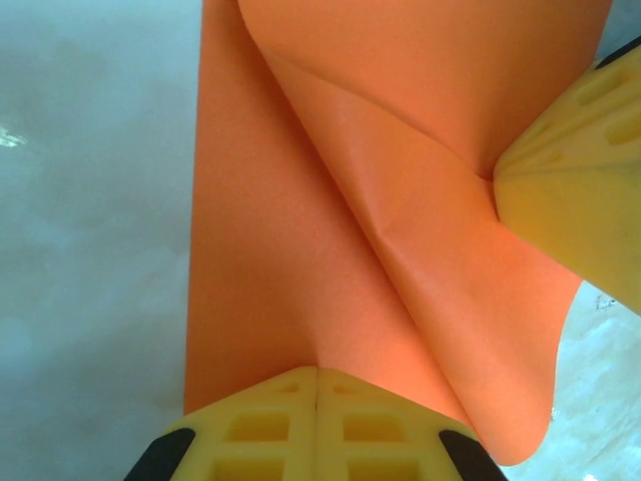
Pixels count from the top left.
(1) Is the closest approach of the TCP's axis to the orange sheet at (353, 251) within 2 centimeters?
Solution: No.
